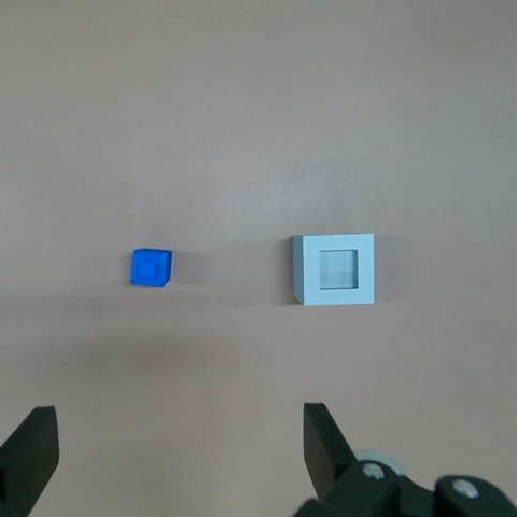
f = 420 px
How wide must the gripper open to fit around the small bright-blue plastic block near column 152, row 264?
About 52 millimetres.
